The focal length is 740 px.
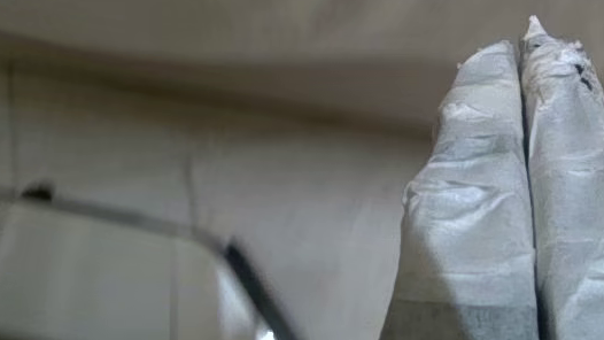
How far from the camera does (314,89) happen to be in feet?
2.349

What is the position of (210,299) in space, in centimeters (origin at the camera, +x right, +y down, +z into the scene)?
(-5.8, 8.7, 53.9)

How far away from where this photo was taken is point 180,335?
538mm

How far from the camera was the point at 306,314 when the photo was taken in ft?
2.551

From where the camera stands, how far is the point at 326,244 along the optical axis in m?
0.790

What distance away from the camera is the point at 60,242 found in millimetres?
575

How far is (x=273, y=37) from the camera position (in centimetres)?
50.2

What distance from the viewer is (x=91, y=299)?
0.560 m

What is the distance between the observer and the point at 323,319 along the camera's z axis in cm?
77.2

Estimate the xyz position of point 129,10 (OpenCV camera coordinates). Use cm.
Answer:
(-11.4, -10.9, 53.3)

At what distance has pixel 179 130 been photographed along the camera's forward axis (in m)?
0.844

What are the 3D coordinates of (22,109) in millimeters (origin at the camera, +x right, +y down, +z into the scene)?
(-298, -69, 890)

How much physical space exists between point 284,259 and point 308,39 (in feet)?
1.153
